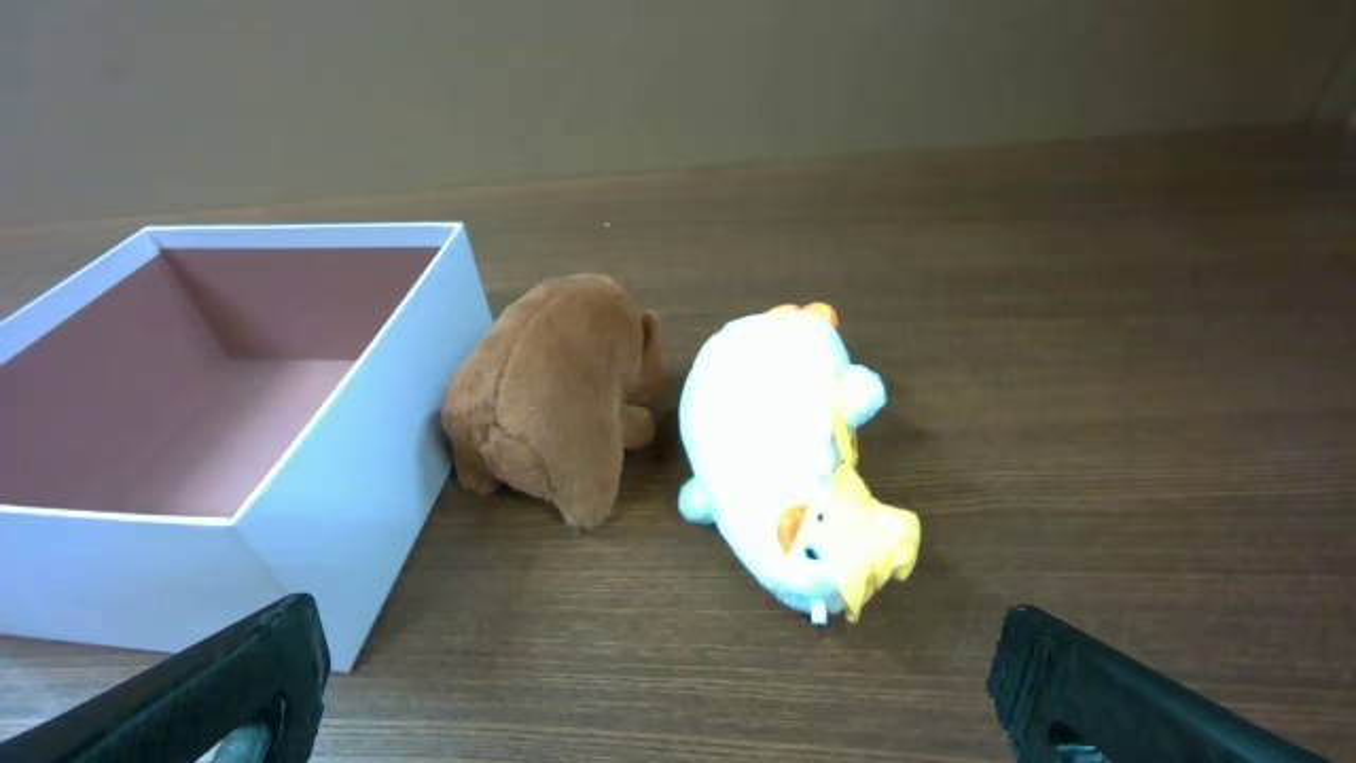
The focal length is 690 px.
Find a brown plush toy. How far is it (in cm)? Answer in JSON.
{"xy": [558, 382], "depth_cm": 27.3}
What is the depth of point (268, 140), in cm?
58.3
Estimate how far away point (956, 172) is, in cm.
54.5
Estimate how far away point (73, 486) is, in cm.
33.0
